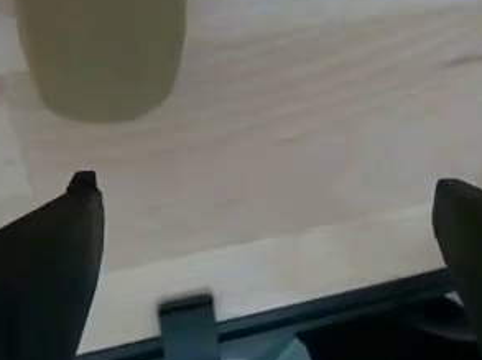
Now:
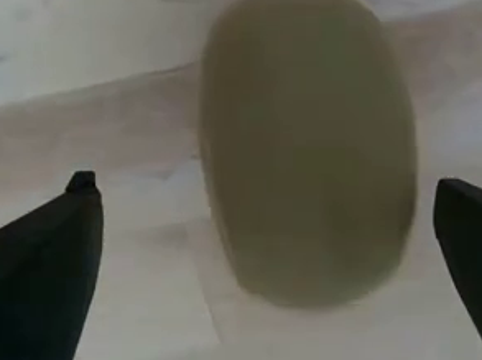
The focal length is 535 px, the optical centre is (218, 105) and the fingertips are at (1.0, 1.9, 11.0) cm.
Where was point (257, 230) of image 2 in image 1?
[63, 59]
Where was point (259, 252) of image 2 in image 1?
[64, 78]
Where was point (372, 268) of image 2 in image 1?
[154, 92]
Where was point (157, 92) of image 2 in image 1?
out of view
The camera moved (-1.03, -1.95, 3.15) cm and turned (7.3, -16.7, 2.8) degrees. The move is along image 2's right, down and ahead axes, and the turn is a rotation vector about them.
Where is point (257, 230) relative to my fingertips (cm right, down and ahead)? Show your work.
In image 1: (63, 59)
Lens distortion: small
Corrected for the turn = (63, 59) rotated by (-7.3, 16.7, -2.8) degrees = (223, 132)
Disparity in y = 132 - 230 = -98 px
Pixels from centre = 132 - 105 = 27 px
Depth = (focal length × move down - pixels from centre × move ahead) / disparity = (535 × (-1.95) - 27 × 3.15) / (-98) = (-1043.25 - 85.05) / (-98) = -1128.3 / (-98) = 11.5 cm
Right of the camera = (x - centre x) × depth / focal length = (257 - 218) × 11.5 / 535 = 0.8 cm
Down from the camera = (y - centre y) × depth / focal length = (230 - 105) × 11.5 / 535 = 2.7 cm
From the fingertips = (right, down, depth) - fingertips = (0.8, 2.7, 11.5) - (1.0, 1.9, 11.0) = (-0.2, 0.8, 0.5) cm
If I closed now, would that point be between the fingertips? yes
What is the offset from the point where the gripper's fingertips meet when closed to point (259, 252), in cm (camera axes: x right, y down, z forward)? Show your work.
In image 1: (64, 78)
Lens distortion: small
Corrected for the turn = (64, 78) rotated by (-7.3, 16.7, -2.8) degrees = (225, 150)
Disparity in y = 150 - 252 = -102 px
Pixels from centre = 150 - 105 = 45 px
Depth = (focal length × move down - pixels from centre × move ahead) / disparity = (535 × (-1.95) - 45 × 3.15) / (-102) = (-1043.25 - 141.75) / (-102) = -1185 / (-102) = 11.6 cm
Right of the camera = (x - centre x) × depth / focal length = (259 - 218) × 11.6 / 535 = 0.9 cm
Down from the camera = (y - centre y) × depth / focal length = (252 - 105) × 11.6 / 535 = 3.2 cm
From the fingertips = (right, down, depth) - fingertips = (0.9, 3.2, 11.6) - (1.0, 1.9, 11.0) = (-0.1, 1.3, 0.6) cm
If I closed now, would that point be between the fingertips? maybe
